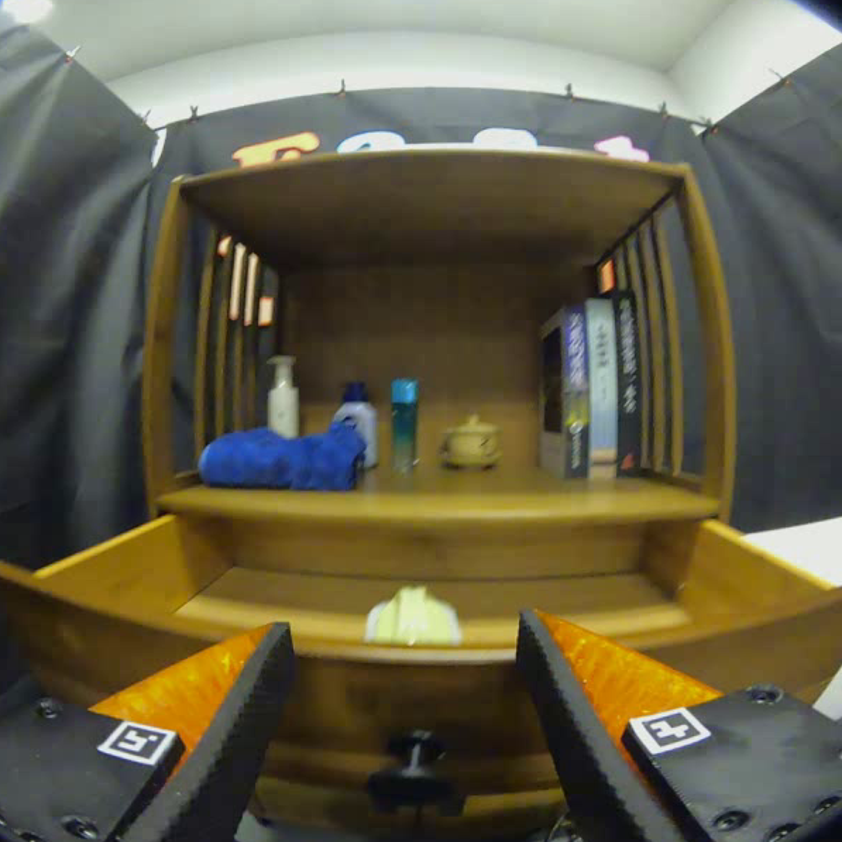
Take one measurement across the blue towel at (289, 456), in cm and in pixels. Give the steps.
Actual span ~ 17.8 cm
Edges: (200, 456), (363, 456)
Span in pixels = 363 - 200 = 163 px
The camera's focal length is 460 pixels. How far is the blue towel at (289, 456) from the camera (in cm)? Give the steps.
Distance from the camera = focal length * actual span / span in pixels = 460 * 17.8 / 163 = 50.2 cm
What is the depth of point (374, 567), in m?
0.50
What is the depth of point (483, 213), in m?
0.52
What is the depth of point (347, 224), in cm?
55.4
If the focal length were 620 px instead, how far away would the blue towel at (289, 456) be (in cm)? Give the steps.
Distance from the camera = focal length * actual span / span in pixels = 620 * 17.8 / 163 = 67.7 cm
